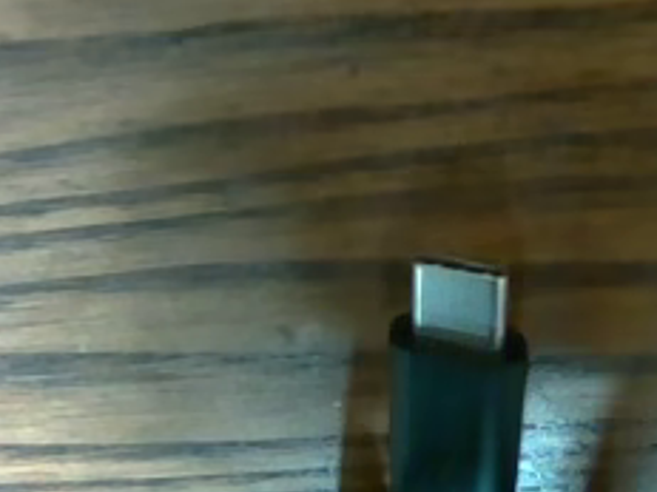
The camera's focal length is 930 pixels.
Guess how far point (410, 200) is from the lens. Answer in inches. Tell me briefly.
I'd say 3.2 inches.
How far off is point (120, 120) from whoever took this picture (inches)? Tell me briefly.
About 3.3 inches from the camera.
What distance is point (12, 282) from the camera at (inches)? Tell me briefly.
Close to 3.7 inches.
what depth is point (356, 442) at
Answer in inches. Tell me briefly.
About 3.7 inches.
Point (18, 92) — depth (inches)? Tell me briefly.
It's 3.3 inches away.
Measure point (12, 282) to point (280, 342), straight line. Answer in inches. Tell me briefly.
That's roughly 1.0 inches.
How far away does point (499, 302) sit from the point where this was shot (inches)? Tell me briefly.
3.1 inches or so.
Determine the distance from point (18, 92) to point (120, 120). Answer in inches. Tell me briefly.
Around 0.4 inches, point to point.
